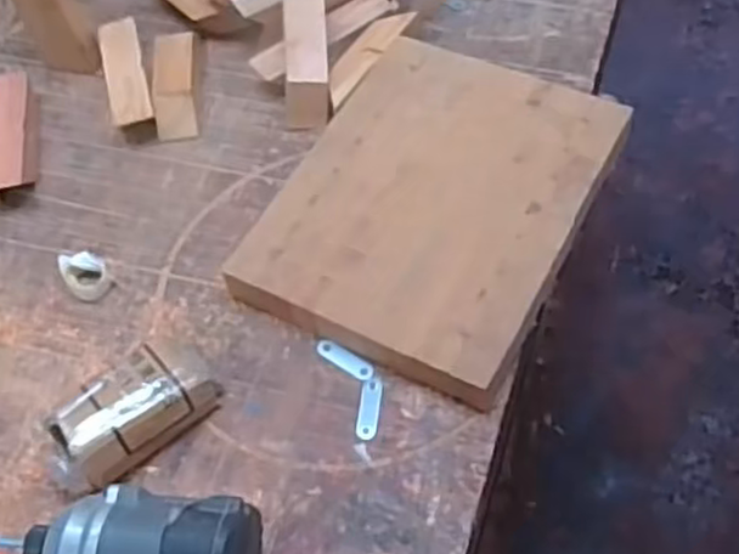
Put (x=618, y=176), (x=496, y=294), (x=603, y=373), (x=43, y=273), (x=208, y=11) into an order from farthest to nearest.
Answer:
(x=618, y=176) → (x=603, y=373) → (x=208, y=11) → (x=43, y=273) → (x=496, y=294)

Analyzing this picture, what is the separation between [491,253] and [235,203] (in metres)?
0.272

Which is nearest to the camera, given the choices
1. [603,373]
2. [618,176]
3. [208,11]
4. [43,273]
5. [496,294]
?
[496,294]

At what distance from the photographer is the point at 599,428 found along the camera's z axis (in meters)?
1.589

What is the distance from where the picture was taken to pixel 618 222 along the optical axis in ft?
6.237

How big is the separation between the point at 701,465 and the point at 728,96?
0.993 meters

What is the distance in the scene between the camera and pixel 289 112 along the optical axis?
910 millimetres

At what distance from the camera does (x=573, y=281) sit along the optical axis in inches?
65.98

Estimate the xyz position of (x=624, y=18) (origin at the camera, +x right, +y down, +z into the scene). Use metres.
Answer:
(0.667, -0.677, 2.279)

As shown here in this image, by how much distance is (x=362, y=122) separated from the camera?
33.66 inches

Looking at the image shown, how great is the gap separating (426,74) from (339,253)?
0.232m

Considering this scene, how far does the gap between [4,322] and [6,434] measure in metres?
0.115

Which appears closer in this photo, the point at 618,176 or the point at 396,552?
the point at 396,552

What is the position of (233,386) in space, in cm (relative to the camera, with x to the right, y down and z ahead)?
(-11.6, 9.4, 75.4)

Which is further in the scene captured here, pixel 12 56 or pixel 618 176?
pixel 618 176

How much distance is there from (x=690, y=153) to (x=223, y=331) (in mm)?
1532

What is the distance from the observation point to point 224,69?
39.04 inches

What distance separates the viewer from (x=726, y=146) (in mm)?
2000

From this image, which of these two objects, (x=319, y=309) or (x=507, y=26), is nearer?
(x=319, y=309)

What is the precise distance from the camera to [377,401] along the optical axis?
28.67 inches

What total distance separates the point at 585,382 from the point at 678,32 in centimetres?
114.3

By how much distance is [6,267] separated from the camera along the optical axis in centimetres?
85.4

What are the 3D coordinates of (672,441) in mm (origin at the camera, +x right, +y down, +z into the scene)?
(551, 299, 1582)
